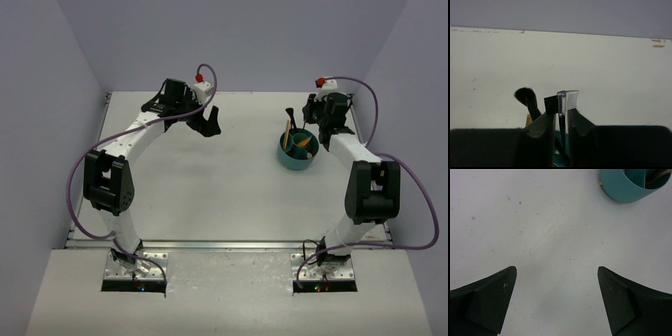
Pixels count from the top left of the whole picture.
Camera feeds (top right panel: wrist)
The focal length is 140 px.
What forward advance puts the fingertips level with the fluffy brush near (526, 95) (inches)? 1.0
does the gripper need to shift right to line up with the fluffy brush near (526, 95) no
